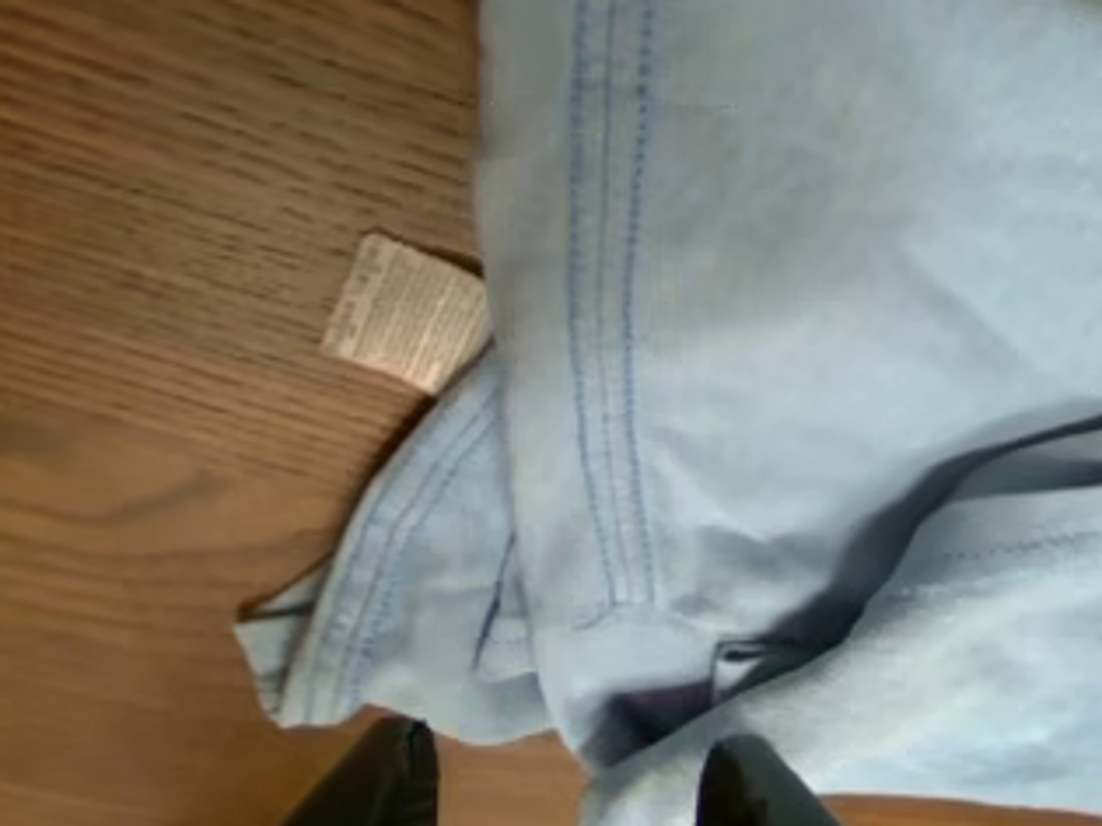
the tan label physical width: 1.0 inches
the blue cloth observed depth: 7.9 inches
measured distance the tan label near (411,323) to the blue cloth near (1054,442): 4.5 inches
